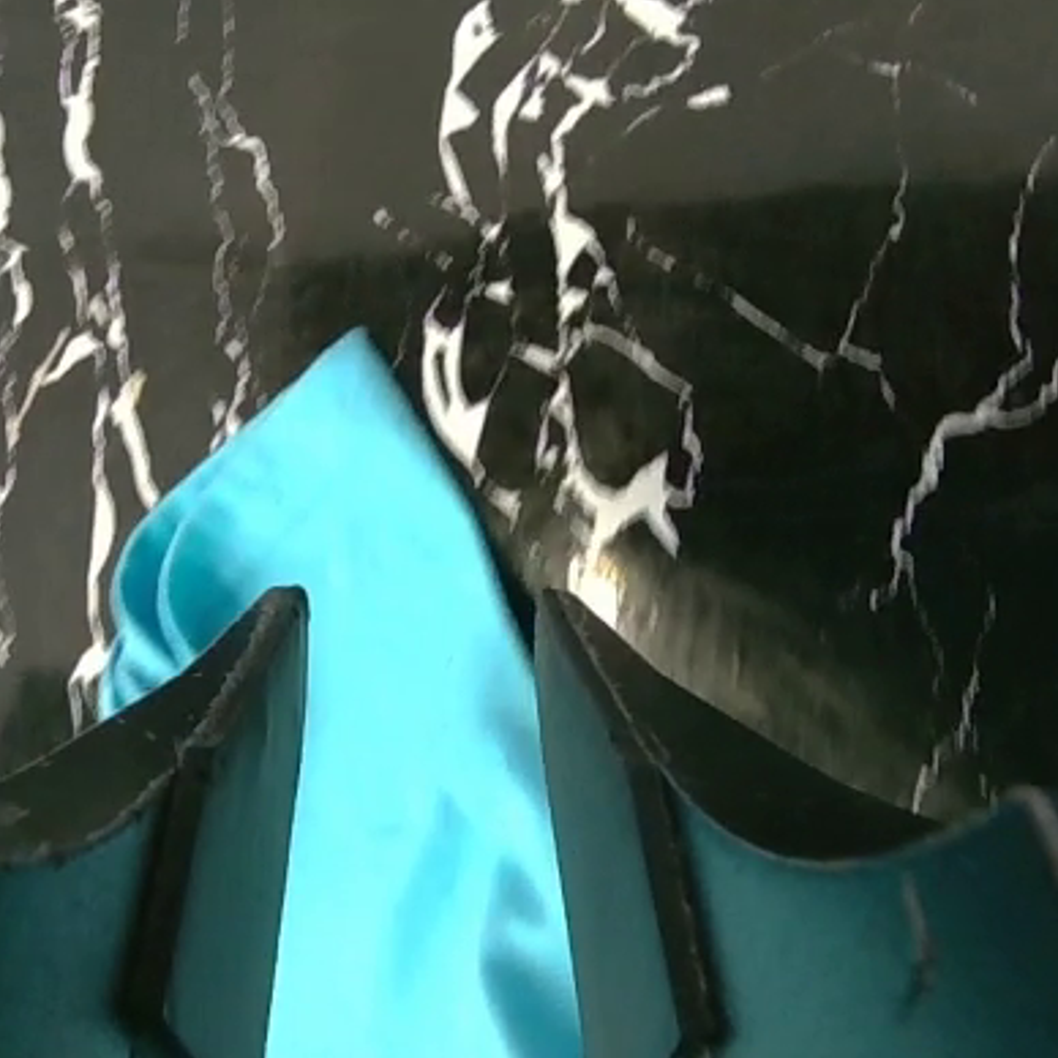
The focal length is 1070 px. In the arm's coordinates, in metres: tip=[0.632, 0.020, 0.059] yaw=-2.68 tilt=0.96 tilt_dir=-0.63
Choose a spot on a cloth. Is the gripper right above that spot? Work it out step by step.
Cloth: at (424, 974)
Spot straight below the gripper: (554, 569)
Offset right in the picture ≈ -0.028 m
Offset up in the picture ≈ -0.082 m
Picture right, in the arm's axes = (cos(yaw), sin(yaw)) = (cos(-2.68), sin(-2.68)) = (-0.895, -0.445)
Picture up, in the arm's axes = (-sin(yaw), cos(yaw)) = (0.445, -0.895)
Move = offset right × picture right + offset up × picture up = -0.028 × (-0.895, -0.445) + (-0.082) × (0.445, -0.895) = (-0.011, 0.086) m
Target = tip + move = (0.632, 0.020) + (-0.011, 0.086) = (0.621, 0.106) m
Distance to move = √((-0.011)² + 0.086²) = 0.087 m
Lined up (within 0.02 m)? 0.087 ≥ 0.02, so no
